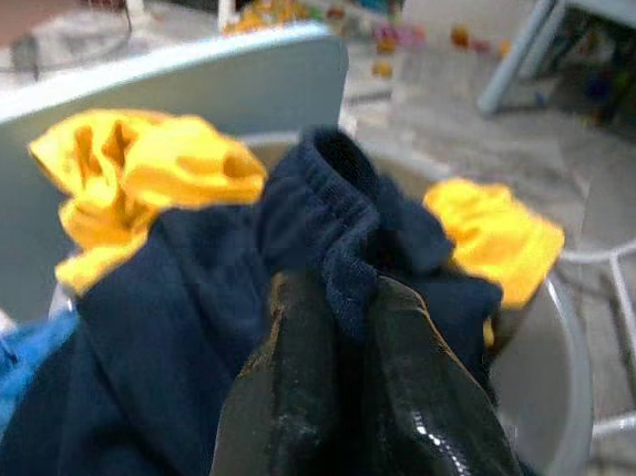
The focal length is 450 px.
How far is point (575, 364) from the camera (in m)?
0.271
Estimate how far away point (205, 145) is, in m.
0.241
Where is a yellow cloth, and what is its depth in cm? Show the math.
Position in the image: (509, 246)
Edges: (430, 189), (543, 276)
Size in the image = sqrt((543 - 430)^2 + (276 - 189)^2) = 143 px
Actual size ≈ 11.2 cm
Depth = focal length * actual size / size in the image = 450 * 11.2 / 143 = 35.2 cm
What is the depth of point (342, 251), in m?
0.089
